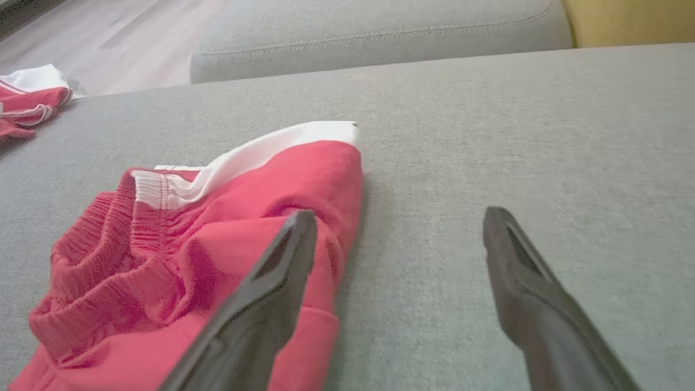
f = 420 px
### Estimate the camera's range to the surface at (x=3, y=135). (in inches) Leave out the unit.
16.6

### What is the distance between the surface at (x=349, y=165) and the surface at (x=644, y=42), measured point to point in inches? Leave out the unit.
16.8

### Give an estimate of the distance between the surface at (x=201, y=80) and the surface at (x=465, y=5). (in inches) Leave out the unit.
15.5

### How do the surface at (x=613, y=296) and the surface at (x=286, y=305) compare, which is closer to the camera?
surface at (x=286, y=305)

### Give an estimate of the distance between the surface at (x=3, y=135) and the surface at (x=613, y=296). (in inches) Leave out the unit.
20.5

